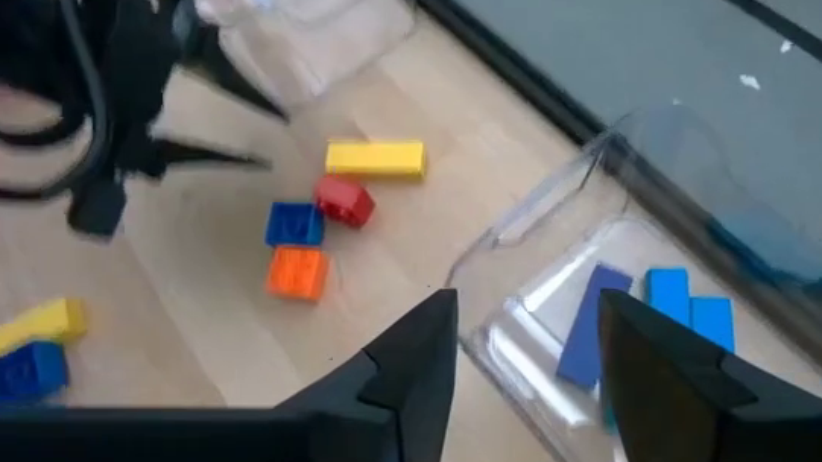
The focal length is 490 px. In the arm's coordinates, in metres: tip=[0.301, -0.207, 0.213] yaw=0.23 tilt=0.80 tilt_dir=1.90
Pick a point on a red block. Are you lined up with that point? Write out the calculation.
Red block: pixel (342, 198)
Going straight down, the gripper lands at: (534, 398)
Gap right in the image: about -0.124 m
Gap up in the image: about 0.128 m
Image right, in the arm's axes = (cos(yaw), sin(yaw)) = (cos(0.23), sin(0.23)) = (0.974, 0.228)
Image up, in the arm's axes = (-sin(yaw), cos(yaw)) = (-0.228, 0.974)
Move = gap right * image right + gap up * image up = -0.124 * (0.974, 0.228) + 0.128 * (-0.228, 0.974) = (-0.150, 0.096) m
Goal = tip + move = (0.301, -0.207) + (-0.150, 0.096) = (0.151, -0.111) m
Length of the move = sqrt((-0.150)^2 + 0.096^2) = 0.178 m
Lined up (within 0.02 m)? 0.178 >= 0.02, so no
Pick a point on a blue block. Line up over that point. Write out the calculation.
Blue block: pixel (294, 228)
Going straight down, the gripper lands at: (534, 398)
Gap right in the image: about -0.160 m
Gap up in the image: about 0.109 m
Image right, in the arm's axes = (cos(yaw), sin(yaw)) = (cos(0.23), sin(0.23)) = (0.974, 0.228)
Image up, in the arm's axes = (-sin(yaw), cos(yaw)) = (-0.228, 0.974)
Move = gap right * image right + gap up * image up = -0.160 * (0.974, 0.228) + 0.109 * (-0.228, 0.974) = (-0.181, 0.070) m
Goal = tip + move = (0.301, -0.207) + (-0.181, 0.070) = (0.120, -0.137) m
Length of the move = sqrt((-0.181)^2 + 0.070^2) = 0.194 m
Already lined up (within 0.02 m)? 0.194 >= 0.02, so no
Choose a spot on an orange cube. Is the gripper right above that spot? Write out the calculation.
Orange cube: pixel (301, 265)
Going straight down, the gripper lands at: (534, 398)
Gap right in the image: about -0.151 m
Gap up in the image: about 0.084 m
Image right, in the arm's axes = (cos(yaw), sin(yaw)) = (cos(0.23), sin(0.23)) = (0.974, 0.228)
Image up, in the arm's axes = (-sin(yaw), cos(yaw)) = (-0.228, 0.974)
Move = gap right * image right + gap up * image up = -0.151 * (0.974, 0.228) + 0.084 * (-0.228, 0.974) = (-0.166, 0.047) m
Goal = tip + move = (0.301, -0.207) + (-0.166, 0.047) = (0.135, -0.160) m
Length of the move = sqrt((-0.166)^2 + 0.047^2) = 0.173 m
Lined up (within 0.02 m)? 0.173 >= 0.02, so no
